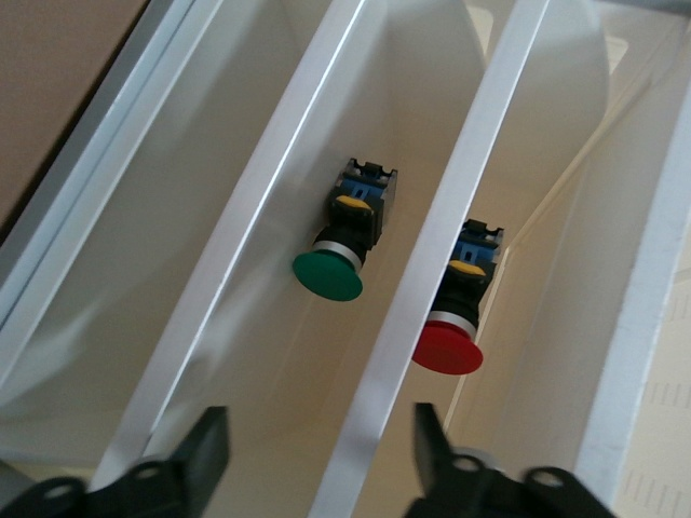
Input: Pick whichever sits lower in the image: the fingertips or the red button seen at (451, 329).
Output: The fingertips
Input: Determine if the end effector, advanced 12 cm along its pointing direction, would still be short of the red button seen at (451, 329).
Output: No
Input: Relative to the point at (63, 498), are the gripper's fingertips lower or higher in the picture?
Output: Higher
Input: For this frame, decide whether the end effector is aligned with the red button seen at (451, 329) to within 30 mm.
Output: No
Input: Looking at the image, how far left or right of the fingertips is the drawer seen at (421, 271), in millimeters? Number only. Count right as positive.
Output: 34
